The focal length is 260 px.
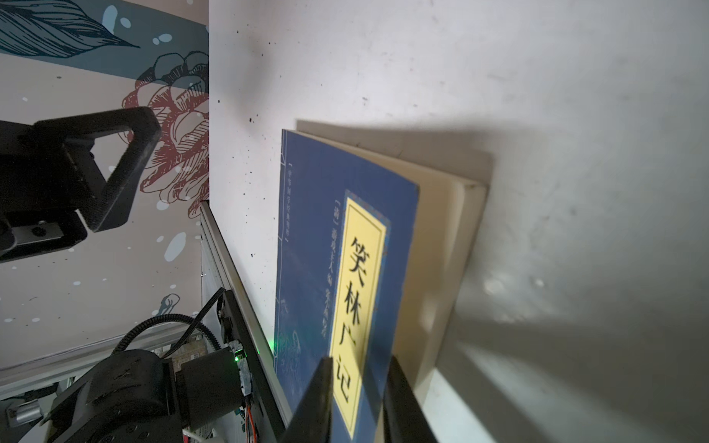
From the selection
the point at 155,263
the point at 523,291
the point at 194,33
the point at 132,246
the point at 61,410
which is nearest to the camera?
the point at 523,291

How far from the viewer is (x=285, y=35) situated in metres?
0.16

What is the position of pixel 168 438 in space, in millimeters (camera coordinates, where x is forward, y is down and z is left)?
(228, 177, 162)

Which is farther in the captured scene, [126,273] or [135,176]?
[126,273]

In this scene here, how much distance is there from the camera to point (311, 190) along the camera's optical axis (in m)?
0.13

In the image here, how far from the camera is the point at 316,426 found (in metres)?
0.06

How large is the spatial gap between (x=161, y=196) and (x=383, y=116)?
0.50 meters

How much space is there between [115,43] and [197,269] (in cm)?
38.8

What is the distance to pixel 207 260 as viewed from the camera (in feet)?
1.62

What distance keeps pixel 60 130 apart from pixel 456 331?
23.0 cm

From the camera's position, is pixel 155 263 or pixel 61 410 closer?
pixel 61 410

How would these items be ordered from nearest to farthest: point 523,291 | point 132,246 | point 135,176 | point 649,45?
point 649,45
point 523,291
point 135,176
point 132,246

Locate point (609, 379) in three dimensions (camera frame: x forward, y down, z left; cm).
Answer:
(6.0, 3.5, -6.0)

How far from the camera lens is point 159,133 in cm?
14.7

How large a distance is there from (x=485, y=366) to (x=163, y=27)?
1.664 ft

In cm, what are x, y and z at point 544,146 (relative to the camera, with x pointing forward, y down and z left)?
(6.3, -1.7, -4.7)

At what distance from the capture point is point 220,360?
28.4 centimetres

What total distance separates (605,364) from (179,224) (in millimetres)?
590

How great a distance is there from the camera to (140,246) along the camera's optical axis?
47.8 cm

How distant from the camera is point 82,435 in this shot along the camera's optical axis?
0.642 feet

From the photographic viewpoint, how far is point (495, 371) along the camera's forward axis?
8.2 centimetres

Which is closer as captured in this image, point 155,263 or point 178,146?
point 178,146

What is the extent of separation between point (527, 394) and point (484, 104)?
80 mm
